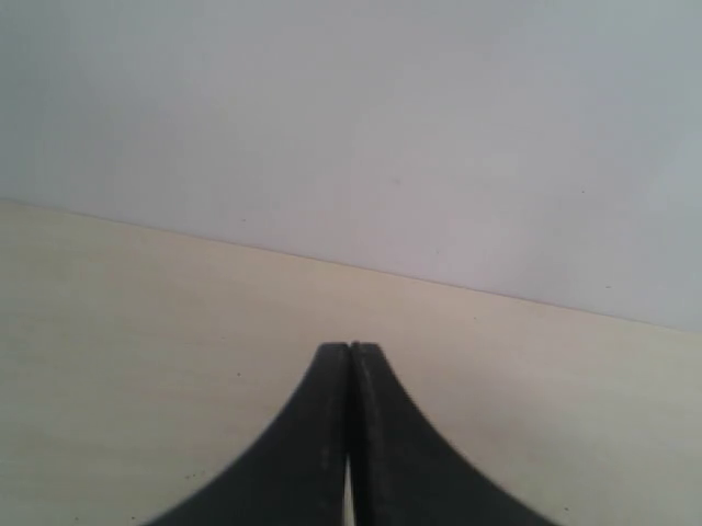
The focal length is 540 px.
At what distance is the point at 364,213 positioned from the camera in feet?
2.205

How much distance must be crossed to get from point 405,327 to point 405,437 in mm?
527

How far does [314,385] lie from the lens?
0.094 m

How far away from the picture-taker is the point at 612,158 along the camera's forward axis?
656mm

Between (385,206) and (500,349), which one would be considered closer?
(500,349)

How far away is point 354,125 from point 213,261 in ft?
0.746

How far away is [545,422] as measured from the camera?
1.651ft

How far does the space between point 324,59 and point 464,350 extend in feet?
1.143

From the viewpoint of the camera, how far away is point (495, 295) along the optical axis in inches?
28.88

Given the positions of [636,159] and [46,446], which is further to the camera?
[636,159]

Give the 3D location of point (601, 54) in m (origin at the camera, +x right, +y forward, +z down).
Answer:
(0.277, 0.598, -0.203)

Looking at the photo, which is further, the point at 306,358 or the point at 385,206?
the point at 385,206

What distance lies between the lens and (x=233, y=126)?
613 millimetres

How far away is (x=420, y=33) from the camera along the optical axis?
0.577 meters

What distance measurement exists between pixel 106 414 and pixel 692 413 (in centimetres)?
57.8

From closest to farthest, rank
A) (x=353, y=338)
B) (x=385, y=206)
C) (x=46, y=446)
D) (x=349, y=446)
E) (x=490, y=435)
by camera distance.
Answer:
(x=349, y=446)
(x=46, y=446)
(x=490, y=435)
(x=353, y=338)
(x=385, y=206)

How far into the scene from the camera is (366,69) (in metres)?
0.592

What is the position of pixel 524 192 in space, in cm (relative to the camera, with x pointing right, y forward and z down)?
(21.7, 67.1, -5.8)

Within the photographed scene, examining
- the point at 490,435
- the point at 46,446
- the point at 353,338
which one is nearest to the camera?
the point at 46,446

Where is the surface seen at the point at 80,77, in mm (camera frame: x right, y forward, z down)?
(-286, 581, -173)

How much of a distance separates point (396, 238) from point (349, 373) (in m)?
0.595

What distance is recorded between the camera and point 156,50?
0.573 m

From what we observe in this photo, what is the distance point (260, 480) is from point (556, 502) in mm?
424
